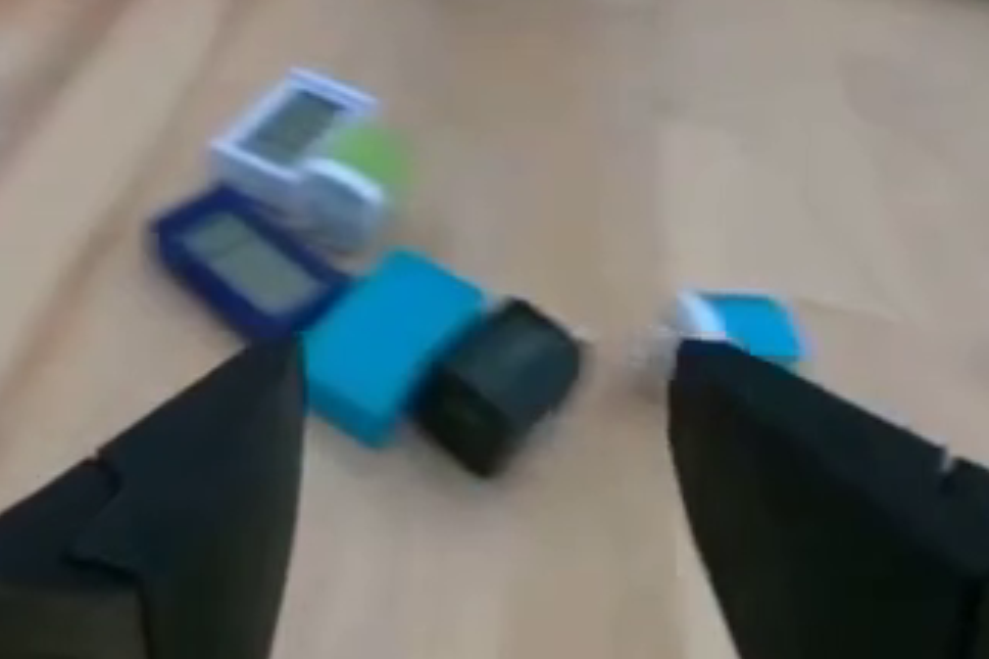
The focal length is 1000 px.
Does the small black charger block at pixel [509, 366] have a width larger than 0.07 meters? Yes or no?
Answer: No.
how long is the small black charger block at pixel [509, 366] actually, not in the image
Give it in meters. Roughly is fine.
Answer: 0.05
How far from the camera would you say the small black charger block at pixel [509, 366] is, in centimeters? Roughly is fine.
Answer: 27
